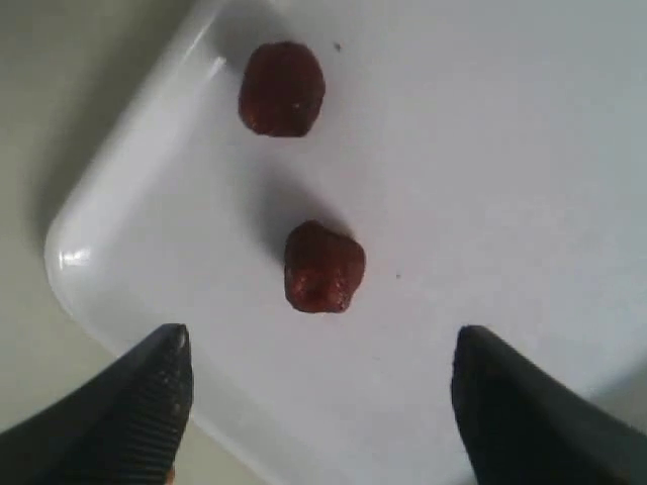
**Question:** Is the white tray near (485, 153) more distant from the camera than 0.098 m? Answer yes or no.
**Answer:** Yes.

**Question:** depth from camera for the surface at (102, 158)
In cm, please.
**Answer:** 16.9 cm.

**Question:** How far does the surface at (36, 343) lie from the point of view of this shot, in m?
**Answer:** 0.210 m.

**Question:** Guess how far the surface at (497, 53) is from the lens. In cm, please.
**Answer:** 14.3 cm.

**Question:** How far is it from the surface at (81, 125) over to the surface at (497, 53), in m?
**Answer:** 0.139 m.

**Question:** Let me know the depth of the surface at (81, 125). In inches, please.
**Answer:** 6.9 in.

